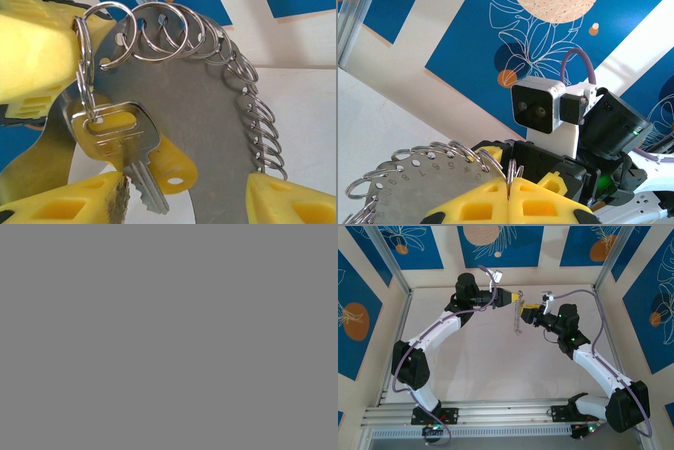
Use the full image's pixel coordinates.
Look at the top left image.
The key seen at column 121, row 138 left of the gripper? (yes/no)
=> yes
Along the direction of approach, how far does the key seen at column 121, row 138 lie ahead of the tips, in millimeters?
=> 9 millimeters
